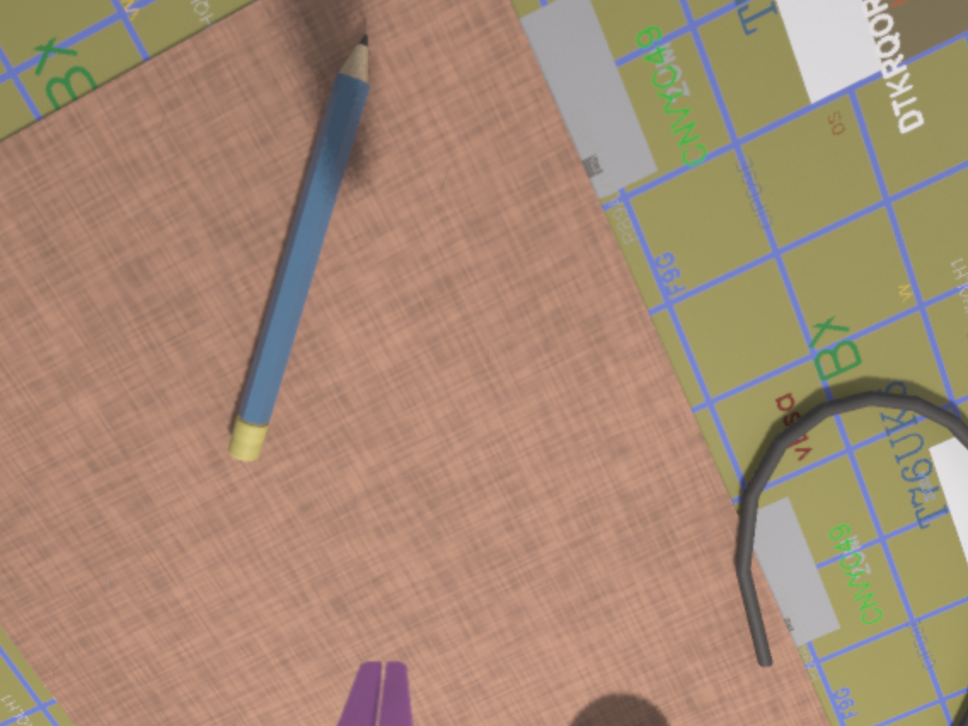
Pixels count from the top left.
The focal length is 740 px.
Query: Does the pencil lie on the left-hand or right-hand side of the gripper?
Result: Left.
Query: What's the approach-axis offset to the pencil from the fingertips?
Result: Approx. 9.5 centimetres.
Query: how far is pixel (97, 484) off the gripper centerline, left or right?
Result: Left 10.8 centimetres.
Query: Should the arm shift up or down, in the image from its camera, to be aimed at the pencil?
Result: Up.
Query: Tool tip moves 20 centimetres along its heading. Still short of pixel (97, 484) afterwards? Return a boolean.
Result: False
